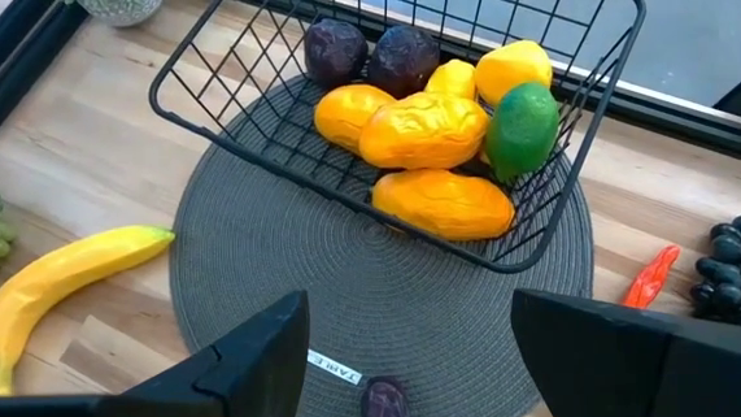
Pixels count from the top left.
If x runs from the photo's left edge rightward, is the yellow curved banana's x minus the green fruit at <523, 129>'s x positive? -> No
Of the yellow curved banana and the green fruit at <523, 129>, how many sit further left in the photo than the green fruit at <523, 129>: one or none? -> One
